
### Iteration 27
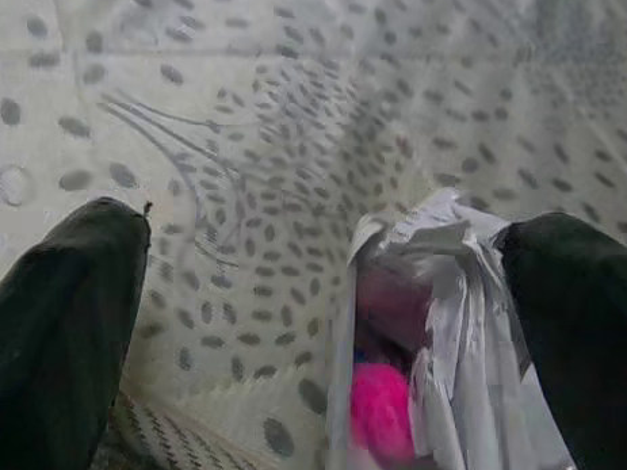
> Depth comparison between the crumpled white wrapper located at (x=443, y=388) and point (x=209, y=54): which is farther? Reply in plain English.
Point (x=209, y=54) lies farther out.
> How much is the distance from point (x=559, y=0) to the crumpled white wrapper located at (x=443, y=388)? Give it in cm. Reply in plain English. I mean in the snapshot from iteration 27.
I'd say 25.3 cm.
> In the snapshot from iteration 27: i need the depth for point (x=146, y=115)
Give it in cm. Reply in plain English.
Maybe 14.7 cm.

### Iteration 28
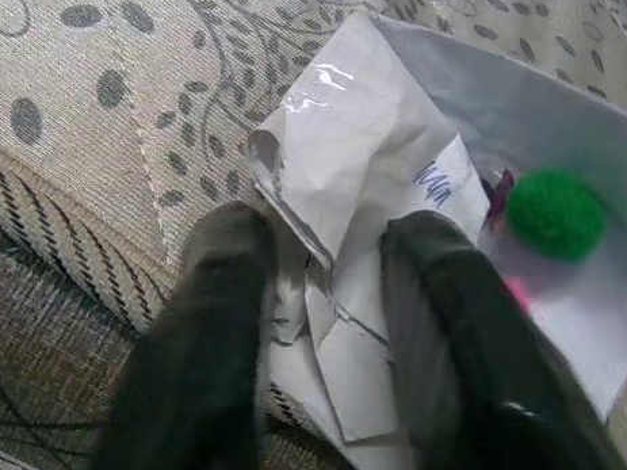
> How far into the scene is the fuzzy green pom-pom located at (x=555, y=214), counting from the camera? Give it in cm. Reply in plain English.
About 10.7 cm from the camera.
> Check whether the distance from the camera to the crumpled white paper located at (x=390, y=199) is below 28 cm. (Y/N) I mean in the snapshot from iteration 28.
Y
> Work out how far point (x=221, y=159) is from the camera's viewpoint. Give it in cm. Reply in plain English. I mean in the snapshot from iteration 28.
10.4 cm or so.

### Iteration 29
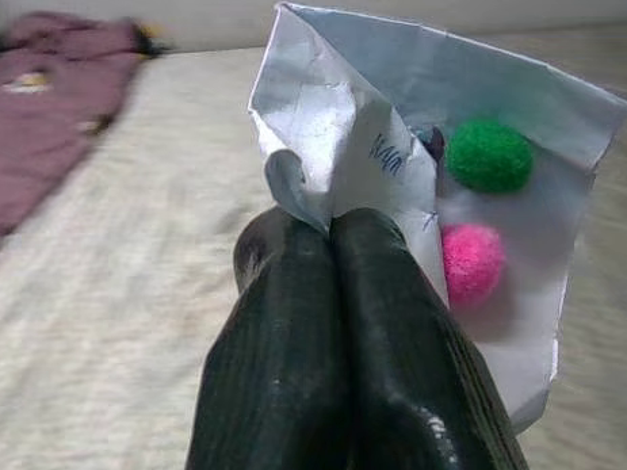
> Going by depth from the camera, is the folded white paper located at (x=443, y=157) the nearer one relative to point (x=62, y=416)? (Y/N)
Y
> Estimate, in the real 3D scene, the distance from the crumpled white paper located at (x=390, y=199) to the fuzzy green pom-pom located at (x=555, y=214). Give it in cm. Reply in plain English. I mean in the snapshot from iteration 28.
roughly 3.1 cm
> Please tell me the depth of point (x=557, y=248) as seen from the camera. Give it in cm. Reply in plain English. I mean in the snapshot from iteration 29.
About 14.3 cm.
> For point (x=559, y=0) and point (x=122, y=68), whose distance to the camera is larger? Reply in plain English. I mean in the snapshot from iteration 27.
Point (x=559, y=0) is the farther one.
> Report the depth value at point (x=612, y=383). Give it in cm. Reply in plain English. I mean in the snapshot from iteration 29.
Point (x=612, y=383) sits about 53.4 cm away.
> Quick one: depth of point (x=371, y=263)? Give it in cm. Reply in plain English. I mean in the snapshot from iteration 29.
7.8 cm, roughly.
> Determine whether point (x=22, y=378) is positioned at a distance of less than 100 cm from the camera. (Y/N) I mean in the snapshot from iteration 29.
Y
